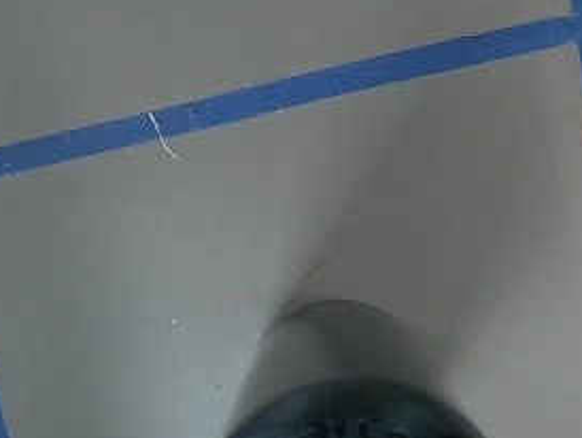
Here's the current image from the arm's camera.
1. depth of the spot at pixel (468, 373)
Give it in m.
0.359 meters.
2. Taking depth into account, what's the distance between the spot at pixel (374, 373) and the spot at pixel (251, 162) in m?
0.149 meters.
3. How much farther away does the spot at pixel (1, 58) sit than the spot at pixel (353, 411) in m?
0.155 meters.
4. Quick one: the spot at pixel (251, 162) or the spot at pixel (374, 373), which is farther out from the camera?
The spot at pixel (251, 162).
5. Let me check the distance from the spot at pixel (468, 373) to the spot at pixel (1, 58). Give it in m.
0.201 meters.
